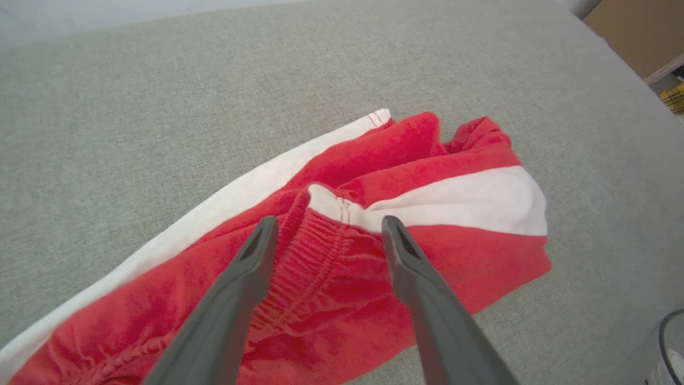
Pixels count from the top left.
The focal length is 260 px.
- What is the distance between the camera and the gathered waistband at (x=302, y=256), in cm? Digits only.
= 11.3
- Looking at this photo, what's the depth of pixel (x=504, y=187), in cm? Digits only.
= 14.0
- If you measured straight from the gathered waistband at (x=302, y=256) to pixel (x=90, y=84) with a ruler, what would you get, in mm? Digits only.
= 207
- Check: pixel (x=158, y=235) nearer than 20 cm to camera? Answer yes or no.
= yes
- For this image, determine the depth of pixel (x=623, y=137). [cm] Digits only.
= 29.7
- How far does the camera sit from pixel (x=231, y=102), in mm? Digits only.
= 192
